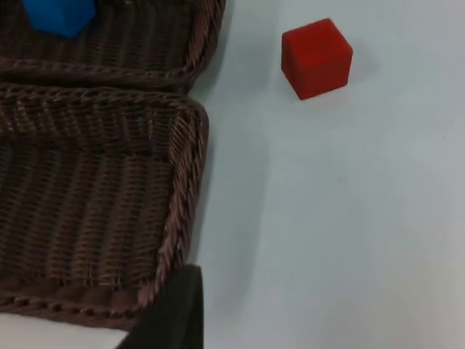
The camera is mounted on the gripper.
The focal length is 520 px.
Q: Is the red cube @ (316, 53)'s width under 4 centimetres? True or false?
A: False.
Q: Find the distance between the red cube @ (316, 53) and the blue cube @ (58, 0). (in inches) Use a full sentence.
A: The red cube @ (316, 53) and the blue cube @ (58, 0) sit about 10.0 inches from each other.
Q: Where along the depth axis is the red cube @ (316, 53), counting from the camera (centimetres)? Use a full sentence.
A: The distance from the camera to the red cube @ (316, 53) is 46.8 centimetres.
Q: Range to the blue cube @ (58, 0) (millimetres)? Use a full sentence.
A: The blue cube @ (58, 0) appears at a camera distance of 508 millimetres.
